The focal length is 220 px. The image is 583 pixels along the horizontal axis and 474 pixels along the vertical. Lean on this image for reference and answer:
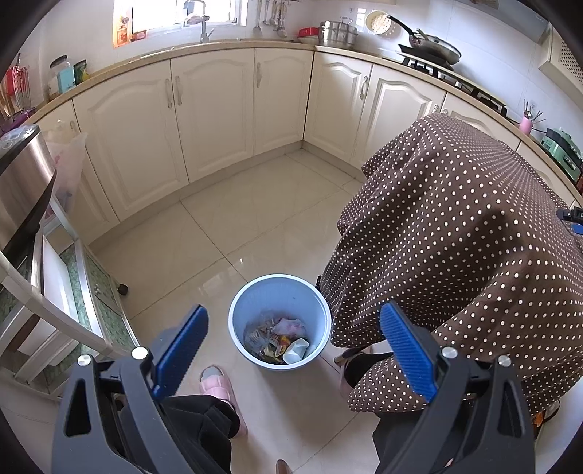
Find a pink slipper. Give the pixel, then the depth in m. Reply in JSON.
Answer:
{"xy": [218, 379], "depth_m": 0.584}

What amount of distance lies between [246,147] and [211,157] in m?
0.231

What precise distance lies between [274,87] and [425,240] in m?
1.210

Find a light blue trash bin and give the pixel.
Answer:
(240,310)

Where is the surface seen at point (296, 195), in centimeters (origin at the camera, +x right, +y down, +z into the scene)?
(1.7, -26.4, 121.7)

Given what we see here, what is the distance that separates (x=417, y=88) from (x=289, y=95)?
29.04 inches

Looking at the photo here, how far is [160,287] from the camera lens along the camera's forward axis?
79.6cm

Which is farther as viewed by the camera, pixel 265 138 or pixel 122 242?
pixel 265 138

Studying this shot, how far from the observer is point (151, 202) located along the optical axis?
97.3 centimetres

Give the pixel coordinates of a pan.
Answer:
(430, 45)

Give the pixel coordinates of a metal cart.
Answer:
[54, 284]

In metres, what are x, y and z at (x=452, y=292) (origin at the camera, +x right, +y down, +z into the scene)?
(0.191, 0.059, 0.218)

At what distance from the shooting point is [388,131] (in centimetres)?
101.9

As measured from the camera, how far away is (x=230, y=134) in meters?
1.071

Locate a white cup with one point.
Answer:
(296,350)

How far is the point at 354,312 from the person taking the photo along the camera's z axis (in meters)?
0.390

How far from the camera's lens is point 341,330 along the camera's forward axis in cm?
41.5

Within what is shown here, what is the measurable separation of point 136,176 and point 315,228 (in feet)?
2.967

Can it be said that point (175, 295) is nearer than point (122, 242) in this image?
Yes

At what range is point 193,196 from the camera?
114.5 centimetres

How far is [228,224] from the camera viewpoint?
3.415ft

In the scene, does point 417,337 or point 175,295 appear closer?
point 417,337
